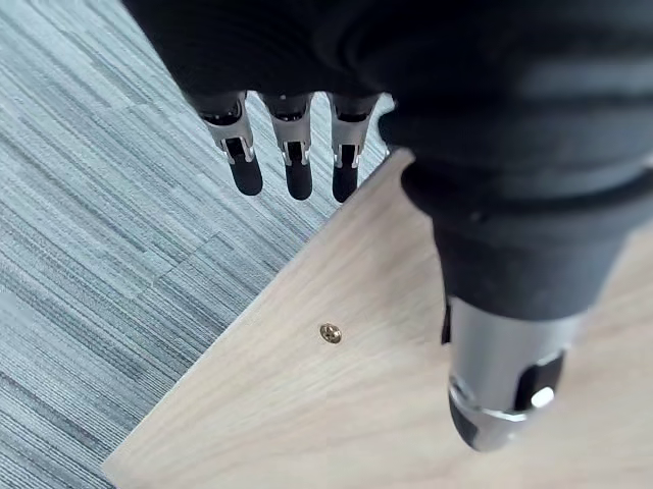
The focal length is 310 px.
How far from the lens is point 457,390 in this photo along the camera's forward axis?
0.074 meters

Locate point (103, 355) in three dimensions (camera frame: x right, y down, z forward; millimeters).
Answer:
(-438, 192, 581)

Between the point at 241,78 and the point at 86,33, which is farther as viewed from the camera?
the point at 86,33

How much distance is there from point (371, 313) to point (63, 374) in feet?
2.193

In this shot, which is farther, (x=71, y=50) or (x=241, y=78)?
(x=71, y=50)

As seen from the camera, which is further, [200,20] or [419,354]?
[419,354]

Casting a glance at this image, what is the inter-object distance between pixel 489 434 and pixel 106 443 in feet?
2.196

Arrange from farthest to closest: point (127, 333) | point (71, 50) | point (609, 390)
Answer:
point (71, 50)
point (127, 333)
point (609, 390)

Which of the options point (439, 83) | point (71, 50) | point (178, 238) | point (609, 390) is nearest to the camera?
point (439, 83)

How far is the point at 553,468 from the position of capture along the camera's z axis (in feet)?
0.315

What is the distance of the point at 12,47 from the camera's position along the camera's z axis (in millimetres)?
825

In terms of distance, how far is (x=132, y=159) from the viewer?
869 millimetres

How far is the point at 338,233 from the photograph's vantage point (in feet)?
0.319

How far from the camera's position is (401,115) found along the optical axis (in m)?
0.057

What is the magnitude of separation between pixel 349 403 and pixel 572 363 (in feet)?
0.296

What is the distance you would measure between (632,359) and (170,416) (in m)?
0.278

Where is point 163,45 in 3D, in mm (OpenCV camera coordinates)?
(-41, -49, 73)

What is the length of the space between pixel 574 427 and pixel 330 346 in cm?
7.9

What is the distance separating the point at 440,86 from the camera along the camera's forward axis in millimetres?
49

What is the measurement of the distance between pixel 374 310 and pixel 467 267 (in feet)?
0.169

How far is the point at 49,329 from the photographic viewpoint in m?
0.552

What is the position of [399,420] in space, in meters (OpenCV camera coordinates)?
(0.026, 0.067, 0.124)

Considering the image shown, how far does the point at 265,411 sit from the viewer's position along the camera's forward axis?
0.590 ft
